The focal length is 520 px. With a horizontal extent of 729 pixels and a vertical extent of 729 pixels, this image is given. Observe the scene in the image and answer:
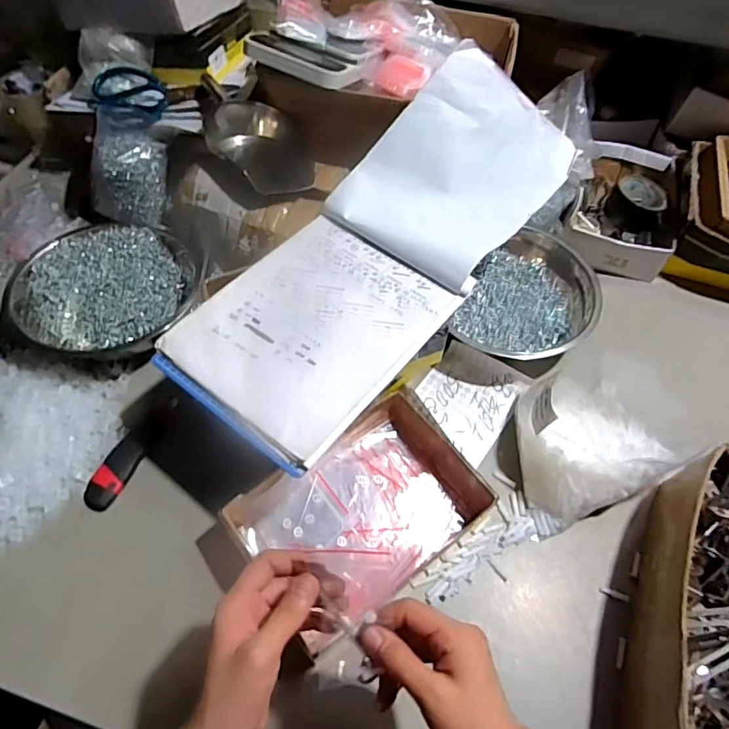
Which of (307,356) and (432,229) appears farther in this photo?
(432,229)

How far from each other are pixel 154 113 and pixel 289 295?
1.414 ft

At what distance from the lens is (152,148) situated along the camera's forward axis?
2.550 ft

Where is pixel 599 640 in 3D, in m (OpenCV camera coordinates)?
(0.250, 0.293, 0.555)

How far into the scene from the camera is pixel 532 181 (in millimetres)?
629

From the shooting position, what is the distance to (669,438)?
618mm

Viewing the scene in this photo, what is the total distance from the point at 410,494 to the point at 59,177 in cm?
82.3

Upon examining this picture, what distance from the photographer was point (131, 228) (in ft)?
2.500

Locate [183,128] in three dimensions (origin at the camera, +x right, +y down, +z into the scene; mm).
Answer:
(-266, -348, 768)

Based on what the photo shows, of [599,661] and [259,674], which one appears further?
[599,661]

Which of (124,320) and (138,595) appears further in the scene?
(124,320)

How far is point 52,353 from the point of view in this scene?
27.61 inches

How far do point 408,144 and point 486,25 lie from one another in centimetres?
30.2

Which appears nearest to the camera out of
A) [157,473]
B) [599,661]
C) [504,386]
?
[599,661]

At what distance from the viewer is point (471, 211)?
0.634m

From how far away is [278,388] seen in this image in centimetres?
52.9

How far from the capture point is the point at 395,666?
36.7 centimetres

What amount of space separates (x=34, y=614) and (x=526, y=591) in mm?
527

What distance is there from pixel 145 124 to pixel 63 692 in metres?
0.743

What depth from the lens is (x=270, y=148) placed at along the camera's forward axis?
734 millimetres

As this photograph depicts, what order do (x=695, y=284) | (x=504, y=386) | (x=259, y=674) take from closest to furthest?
(x=259, y=674) → (x=504, y=386) → (x=695, y=284)

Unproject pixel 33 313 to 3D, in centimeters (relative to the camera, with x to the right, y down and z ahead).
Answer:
(-44.7, -7.0, 70.4)

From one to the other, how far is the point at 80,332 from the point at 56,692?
1.397 feet
